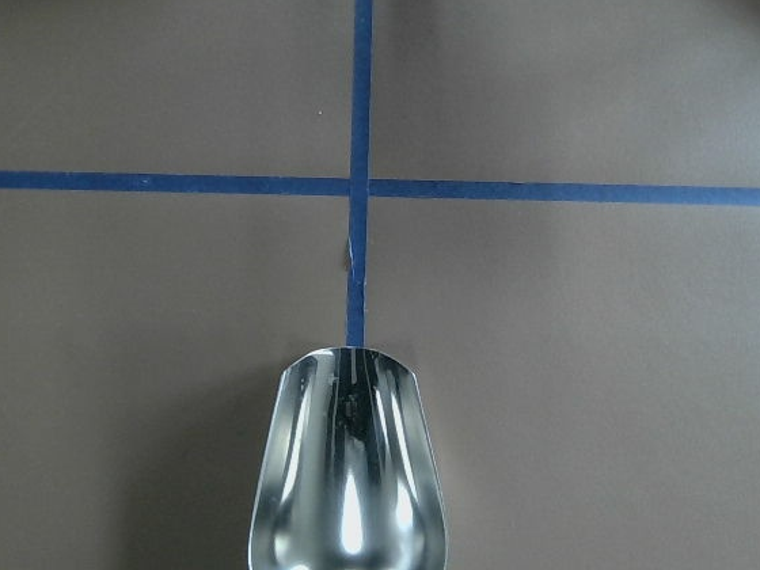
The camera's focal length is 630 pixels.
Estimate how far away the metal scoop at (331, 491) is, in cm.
32.0
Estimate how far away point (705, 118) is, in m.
0.354
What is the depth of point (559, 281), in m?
0.350
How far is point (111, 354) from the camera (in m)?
0.345
